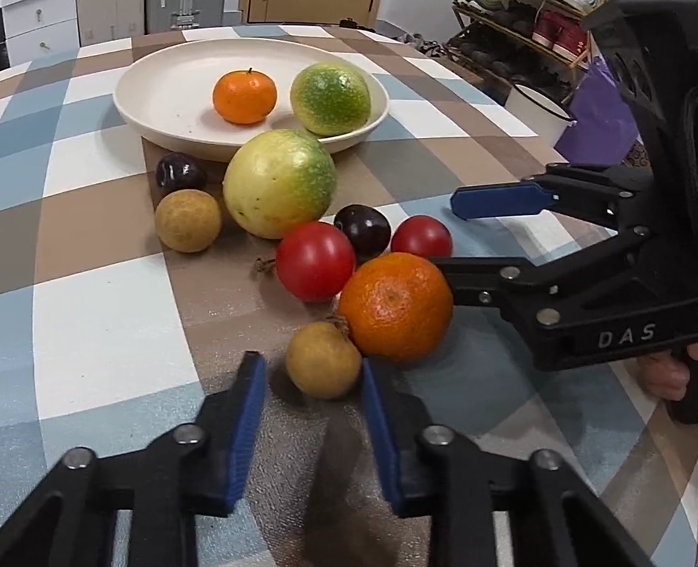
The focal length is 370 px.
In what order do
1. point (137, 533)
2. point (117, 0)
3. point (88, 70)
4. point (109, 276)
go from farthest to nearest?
point (117, 0)
point (88, 70)
point (109, 276)
point (137, 533)

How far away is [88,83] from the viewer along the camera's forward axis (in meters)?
0.278

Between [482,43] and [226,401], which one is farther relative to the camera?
[482,43]

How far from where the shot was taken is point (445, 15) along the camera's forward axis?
2.164 meters

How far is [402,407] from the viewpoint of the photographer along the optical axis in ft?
0.305

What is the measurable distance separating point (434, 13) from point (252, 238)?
297.2 centimetres

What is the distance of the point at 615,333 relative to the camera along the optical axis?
0.113m

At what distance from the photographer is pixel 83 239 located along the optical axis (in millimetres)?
168

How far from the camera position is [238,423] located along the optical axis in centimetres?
8.4

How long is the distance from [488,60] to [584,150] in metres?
0.686

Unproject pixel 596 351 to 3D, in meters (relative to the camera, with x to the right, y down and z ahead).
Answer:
(0.097, 0.027, 0.120)

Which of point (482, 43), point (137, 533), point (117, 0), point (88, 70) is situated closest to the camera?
point (137, 533)

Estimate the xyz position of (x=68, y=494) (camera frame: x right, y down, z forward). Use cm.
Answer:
(-5.3, 4.3, 4.8)

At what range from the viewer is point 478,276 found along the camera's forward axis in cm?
15.1

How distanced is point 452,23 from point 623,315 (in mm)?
2842

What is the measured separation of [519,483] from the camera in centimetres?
6.8

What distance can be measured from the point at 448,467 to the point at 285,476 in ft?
0.275

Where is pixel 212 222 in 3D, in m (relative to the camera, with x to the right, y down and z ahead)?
(-0.066, -0.030, 0.171)

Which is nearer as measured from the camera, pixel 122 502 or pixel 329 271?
pixel 122 502

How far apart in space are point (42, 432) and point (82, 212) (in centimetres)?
13.3

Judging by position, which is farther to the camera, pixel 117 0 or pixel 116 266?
pixel 117 0

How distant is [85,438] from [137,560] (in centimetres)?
10.4

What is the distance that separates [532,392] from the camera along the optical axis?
17.7 centimetres
